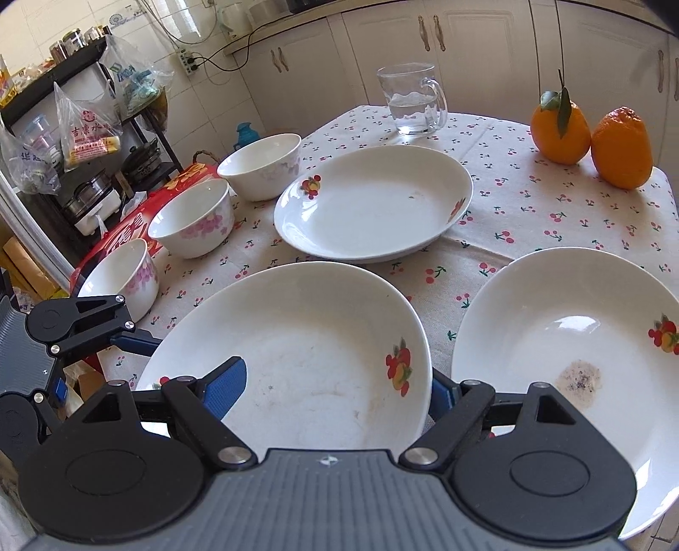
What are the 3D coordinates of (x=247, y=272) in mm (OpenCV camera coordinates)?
(-78, -18, 299)

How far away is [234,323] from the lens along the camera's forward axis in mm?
187

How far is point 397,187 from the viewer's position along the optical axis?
31.6 centimetres

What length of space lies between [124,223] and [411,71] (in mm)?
655

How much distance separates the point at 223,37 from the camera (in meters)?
1.327

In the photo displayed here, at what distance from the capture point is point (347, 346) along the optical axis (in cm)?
16.0

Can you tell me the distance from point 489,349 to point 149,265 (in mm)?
315

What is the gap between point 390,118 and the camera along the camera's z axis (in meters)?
0.460

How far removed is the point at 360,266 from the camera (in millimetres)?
255

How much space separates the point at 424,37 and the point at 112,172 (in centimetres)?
150.5

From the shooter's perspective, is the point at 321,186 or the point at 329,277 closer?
the point at 329,277

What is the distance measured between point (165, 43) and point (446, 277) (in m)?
1.868

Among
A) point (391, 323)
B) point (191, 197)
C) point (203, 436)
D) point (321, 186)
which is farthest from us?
point (191, 197)

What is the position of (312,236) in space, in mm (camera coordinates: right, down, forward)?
(-15, -51, 293)

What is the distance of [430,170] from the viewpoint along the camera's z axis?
0.291 m

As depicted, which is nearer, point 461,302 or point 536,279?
point 536,279

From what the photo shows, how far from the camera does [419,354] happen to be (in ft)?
0.399

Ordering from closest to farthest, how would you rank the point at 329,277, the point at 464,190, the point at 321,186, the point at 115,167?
the point at 329,277 < the point at 464,190 < the point at 321,186 < the point at 115,167

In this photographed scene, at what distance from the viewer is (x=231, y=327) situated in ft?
0.613

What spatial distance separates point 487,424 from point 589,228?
0.814 ft

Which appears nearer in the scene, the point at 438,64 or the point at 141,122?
the point at 438,64

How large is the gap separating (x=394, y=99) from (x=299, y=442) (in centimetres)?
41.2

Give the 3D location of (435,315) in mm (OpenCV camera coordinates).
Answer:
(73, 17, 208)
